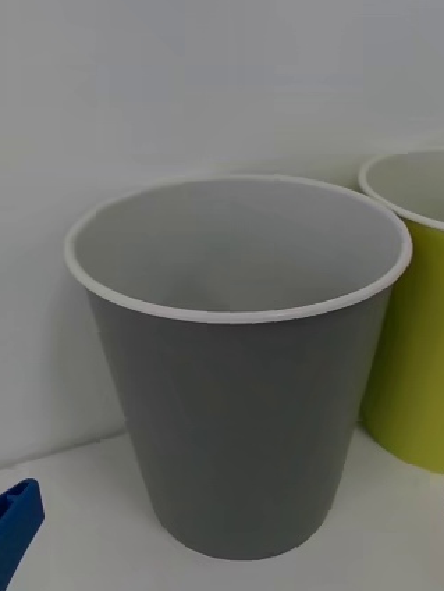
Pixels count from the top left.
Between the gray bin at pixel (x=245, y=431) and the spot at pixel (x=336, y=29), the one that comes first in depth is the gray bin at pixel (x=245, y=431).
